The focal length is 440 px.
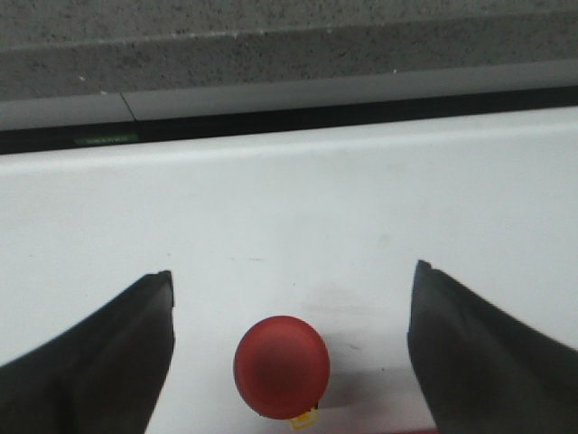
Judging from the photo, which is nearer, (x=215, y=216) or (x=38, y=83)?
(x=38, y=83)

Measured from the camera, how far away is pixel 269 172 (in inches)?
11.85

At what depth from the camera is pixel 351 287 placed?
0.265 metres

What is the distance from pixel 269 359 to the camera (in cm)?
17.8

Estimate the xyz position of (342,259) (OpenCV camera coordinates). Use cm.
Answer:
(3.3, 3.9, 27.3)

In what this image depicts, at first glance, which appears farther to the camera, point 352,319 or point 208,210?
point 208,210

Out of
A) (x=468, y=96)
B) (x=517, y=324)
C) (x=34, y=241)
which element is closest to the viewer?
(x=517, y=324)

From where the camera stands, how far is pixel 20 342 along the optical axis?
25.5cm

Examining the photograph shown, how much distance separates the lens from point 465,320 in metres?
0.087

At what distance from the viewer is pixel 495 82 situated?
301mm

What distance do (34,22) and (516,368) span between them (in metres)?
0.262

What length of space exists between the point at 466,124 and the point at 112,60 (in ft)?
0.765

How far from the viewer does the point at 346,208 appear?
28.8 centimetres

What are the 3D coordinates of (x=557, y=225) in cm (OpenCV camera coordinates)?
(16.8, 1.8, 28.0)

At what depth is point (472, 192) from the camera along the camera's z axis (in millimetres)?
291

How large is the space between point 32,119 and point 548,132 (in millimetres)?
352

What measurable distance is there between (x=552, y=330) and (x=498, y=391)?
214mm

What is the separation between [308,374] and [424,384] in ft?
0.264

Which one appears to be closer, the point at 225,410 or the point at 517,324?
the point at 517,324

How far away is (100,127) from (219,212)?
0.110 metres

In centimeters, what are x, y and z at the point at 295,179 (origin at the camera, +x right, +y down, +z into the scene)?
(0.4, -1.2, 29.8)

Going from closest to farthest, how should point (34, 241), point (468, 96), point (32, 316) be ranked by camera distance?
1. point (32, 316)
2. point (34, 241)
3. point (468, 96)

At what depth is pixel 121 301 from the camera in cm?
9.5
